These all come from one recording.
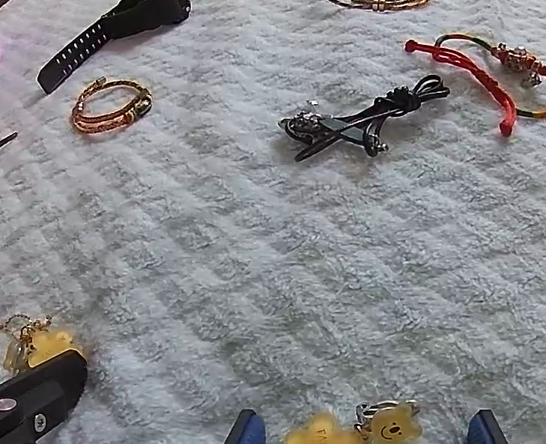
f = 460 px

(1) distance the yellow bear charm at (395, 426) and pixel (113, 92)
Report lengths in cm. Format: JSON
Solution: {"estimate_cm": 25.0}
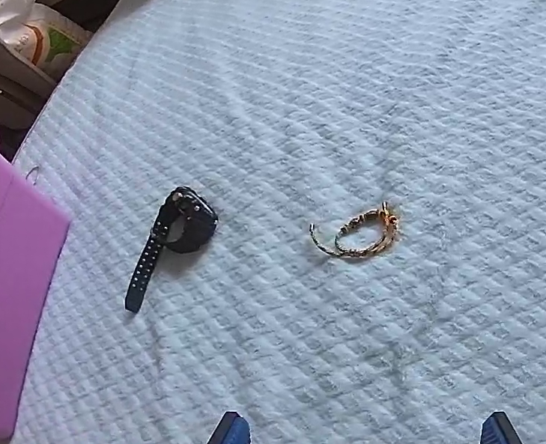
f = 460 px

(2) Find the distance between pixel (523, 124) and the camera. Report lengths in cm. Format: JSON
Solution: {"estimate_cm": 38.4}
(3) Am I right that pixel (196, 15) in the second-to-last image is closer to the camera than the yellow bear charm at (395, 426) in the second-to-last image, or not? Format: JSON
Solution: {"estimate": false}
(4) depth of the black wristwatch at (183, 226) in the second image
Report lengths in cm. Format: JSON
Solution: {"estimate_cm": 44.2}
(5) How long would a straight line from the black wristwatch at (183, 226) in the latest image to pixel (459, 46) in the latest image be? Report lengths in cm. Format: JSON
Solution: {"estimate_cm": 35.6}
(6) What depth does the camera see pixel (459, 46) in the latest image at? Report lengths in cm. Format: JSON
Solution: {"estimate_cm": 46.9}
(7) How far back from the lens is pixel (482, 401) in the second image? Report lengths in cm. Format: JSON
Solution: {"estimate_cm": 28.2}
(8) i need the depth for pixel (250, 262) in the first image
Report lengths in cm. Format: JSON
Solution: {"estimate_cm": 15.2}
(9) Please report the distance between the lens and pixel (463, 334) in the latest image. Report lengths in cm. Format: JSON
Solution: {"estimate_cm": 31.2}
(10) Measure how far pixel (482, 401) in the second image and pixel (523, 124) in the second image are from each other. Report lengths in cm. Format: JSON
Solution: {"estimate_cm": 26.1}
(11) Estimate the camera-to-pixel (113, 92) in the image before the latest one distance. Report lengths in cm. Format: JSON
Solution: {"estimate_cm": 26.9}
